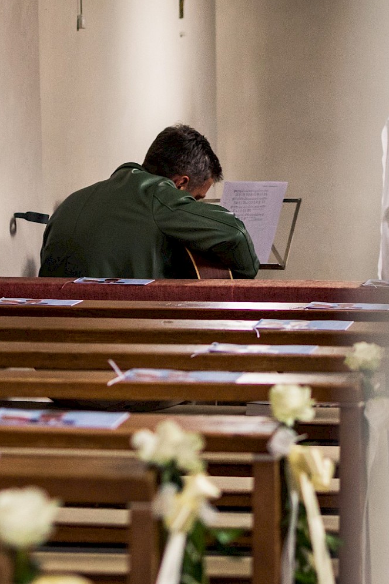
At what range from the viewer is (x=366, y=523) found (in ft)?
13.9

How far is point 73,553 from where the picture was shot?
4083 mm

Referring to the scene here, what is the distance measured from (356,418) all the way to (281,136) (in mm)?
16552

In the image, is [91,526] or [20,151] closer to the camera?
[91,526]

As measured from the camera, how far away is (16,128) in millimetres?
9060

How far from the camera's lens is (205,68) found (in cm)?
1876

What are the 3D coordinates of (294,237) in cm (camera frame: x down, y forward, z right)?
(-48, 2027, 86)

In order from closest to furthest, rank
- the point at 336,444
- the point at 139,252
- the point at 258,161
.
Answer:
the point at 336,444 → the point at 139,252 → the point at 258,161

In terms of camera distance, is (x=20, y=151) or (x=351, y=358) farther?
(x=20, y=151)

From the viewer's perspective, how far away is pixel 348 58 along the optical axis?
2032 cm

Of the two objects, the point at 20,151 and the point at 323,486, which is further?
the point at 20,151

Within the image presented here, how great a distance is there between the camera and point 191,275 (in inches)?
334

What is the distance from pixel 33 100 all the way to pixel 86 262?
1.46 m

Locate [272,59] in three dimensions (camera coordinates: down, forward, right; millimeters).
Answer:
(-1994, 20093, 673)

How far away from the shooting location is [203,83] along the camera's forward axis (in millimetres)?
18478

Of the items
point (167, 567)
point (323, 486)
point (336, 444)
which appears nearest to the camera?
point (167, 567)

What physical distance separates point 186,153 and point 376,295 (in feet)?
5.82

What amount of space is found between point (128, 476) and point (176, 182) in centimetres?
616

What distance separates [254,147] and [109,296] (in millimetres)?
12972

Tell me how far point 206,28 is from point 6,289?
38.3ft

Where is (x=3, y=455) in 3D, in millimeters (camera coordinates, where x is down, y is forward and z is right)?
(212, 3060, -249)

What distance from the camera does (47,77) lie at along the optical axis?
33.9 ft

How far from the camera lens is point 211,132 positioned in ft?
63.5
